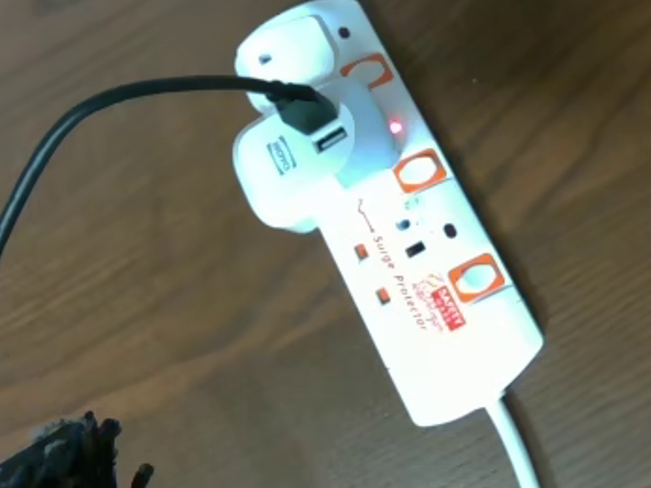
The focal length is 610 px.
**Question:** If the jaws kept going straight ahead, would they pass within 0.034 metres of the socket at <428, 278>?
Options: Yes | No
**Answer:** No

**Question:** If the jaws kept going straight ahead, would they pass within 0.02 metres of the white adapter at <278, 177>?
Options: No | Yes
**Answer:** No

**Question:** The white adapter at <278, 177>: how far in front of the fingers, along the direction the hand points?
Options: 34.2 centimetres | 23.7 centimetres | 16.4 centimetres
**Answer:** 16.4 centimetres

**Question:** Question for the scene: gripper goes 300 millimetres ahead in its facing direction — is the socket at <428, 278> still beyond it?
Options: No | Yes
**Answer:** No

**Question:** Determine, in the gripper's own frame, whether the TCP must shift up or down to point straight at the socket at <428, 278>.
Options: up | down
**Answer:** down

